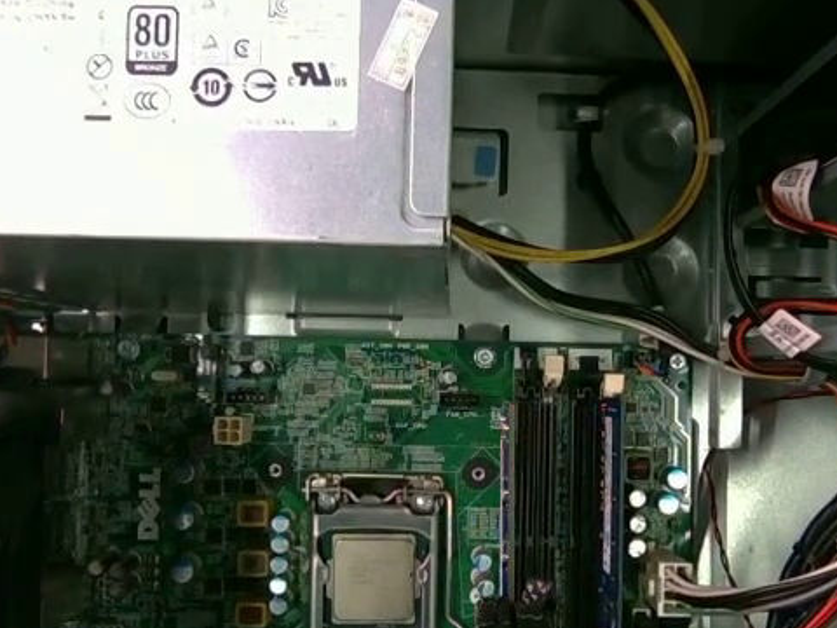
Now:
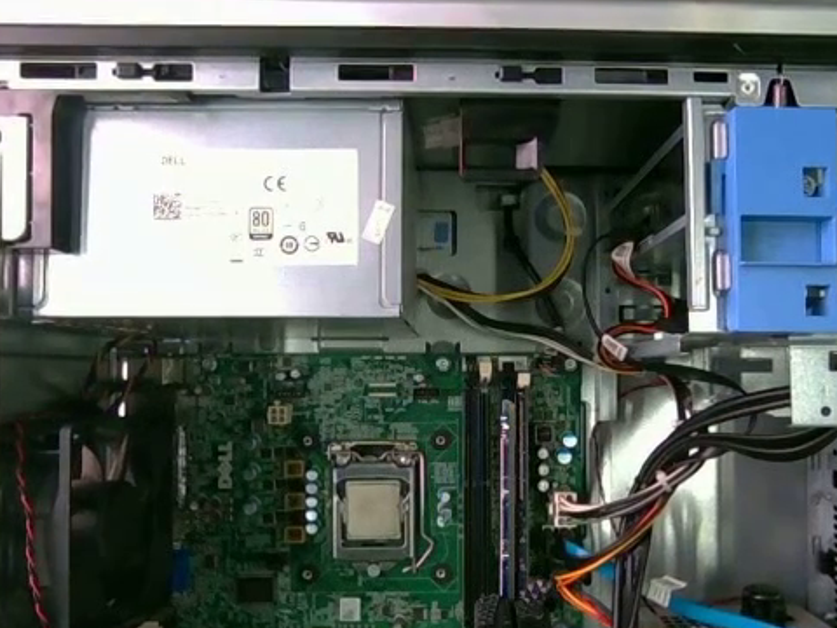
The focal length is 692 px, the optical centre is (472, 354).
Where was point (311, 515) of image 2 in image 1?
[277, 585]
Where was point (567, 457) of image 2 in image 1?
[672, 505]
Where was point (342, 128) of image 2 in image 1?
out of view
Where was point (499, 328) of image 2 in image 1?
[571, 305]
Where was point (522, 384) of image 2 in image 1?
[611, 391]
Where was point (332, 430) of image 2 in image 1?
[313, 454]
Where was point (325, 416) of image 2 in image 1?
[303, 432]
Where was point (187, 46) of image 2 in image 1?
out of view
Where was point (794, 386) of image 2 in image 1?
out of view
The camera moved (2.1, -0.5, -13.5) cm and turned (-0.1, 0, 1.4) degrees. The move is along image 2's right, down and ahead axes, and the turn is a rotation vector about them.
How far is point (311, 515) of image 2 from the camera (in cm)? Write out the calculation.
Match in image 1: (277, 585)
Lens distortion: small
Without the rotation = (277, 585) rotated by (0.1, 0, -1.4) degrees = (283, 588)
Parallax in y = 588 - 515 = 73 px
Pixels from centre = 588 - 354 = 234 px
Depth = (focal length * move down - pixels from centre * move ahead) / parallax = (692 * (-0.5) - 234 * (-13.5)) / 73 = (-346 - (-3159)) / 73 = 2813 / 73 = 38.5 cm
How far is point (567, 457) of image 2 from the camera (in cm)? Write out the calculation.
Match in image 1: (672, 505)
Lens distortion: small
Without the rotation = (672, 505) rotated by (0.1, 0, -1.4) degrees = (676, 499)
Parallax in x = 676 - 567 = 109 px
Pixels from centre = 676 - 472 = 204 px
Depth = (focal length * move right - pixels from centre * move ahead) / parallax = (692 * 2.1 - 204 * (-13.5)) / 109 = (1453.2 - (-2754)) / 109 = 4207.2 / 109 = 38.6 cm
